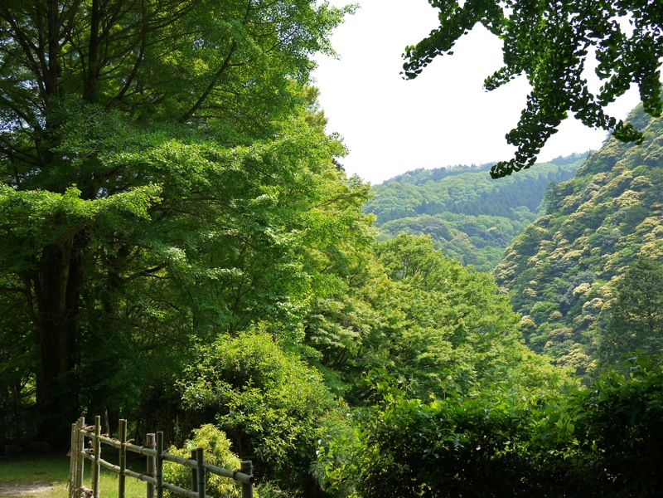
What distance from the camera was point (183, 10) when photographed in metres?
13.2

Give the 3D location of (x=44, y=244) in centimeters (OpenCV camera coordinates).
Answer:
(-569, -9, 1102)

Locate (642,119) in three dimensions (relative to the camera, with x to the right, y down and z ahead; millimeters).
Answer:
(42779, -17715, 76375)

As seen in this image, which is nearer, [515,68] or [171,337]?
[515,68]

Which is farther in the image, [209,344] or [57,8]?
[57,8]

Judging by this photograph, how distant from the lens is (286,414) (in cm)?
894

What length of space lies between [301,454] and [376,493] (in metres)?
4.72

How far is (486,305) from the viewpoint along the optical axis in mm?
30750

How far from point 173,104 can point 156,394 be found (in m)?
7.45

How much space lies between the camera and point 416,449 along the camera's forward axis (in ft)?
15.9

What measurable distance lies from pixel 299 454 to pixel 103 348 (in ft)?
22.3

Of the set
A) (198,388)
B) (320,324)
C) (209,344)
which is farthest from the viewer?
(320,324)

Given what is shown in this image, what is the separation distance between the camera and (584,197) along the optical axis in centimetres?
7206

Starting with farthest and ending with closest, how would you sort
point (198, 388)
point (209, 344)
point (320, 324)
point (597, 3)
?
1. point (320, 324)
2. point (209, 344)
3. point (198, 388)
4. point (597, 3)

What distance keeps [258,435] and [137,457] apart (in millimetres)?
7514

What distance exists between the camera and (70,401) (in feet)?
46.2

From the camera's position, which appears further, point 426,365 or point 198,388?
point 426,365

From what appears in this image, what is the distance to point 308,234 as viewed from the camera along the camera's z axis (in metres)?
14.1

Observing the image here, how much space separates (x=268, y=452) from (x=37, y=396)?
31.6 ft

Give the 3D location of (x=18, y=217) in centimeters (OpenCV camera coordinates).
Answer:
(-543, -55, 965)

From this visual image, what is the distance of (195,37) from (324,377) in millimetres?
9344

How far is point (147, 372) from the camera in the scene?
1261 cm

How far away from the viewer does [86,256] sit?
536 inches
